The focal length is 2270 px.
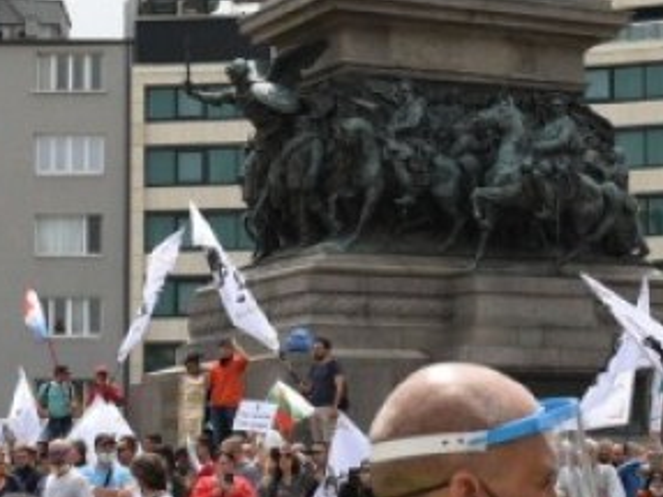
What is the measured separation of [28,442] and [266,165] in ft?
15.2

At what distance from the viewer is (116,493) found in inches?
770

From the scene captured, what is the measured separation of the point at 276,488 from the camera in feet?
68.0

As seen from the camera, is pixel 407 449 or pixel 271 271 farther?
pixel 271 271

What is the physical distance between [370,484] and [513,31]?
80.8 ft

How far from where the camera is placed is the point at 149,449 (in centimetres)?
2461

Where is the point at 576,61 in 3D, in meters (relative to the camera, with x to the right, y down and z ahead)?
(3.13, -2.40, 28.92)

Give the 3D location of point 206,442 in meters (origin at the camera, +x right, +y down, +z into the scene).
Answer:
(-1.37, 2.15, 25.37)

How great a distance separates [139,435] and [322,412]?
5852mm

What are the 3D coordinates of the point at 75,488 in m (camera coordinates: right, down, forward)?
(-2.23, 2.10, 20.13)

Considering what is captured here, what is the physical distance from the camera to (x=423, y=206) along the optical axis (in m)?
27.5

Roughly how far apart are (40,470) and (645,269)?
8118 mm

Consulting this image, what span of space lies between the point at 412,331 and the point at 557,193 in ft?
8.24

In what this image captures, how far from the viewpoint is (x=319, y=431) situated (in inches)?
941

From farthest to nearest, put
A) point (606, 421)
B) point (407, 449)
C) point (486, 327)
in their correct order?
point (486, 327) → point (606, 421) → point (407, 449)

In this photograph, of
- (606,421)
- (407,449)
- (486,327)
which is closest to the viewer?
(407,449)

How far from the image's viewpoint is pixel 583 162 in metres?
27.9

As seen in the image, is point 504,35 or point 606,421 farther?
point 504,35

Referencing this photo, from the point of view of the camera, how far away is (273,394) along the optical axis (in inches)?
938

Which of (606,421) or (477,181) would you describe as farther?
(477,181)

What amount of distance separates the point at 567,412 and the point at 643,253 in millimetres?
24915

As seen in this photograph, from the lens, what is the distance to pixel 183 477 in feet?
78.3

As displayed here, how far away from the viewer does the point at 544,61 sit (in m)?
28.7
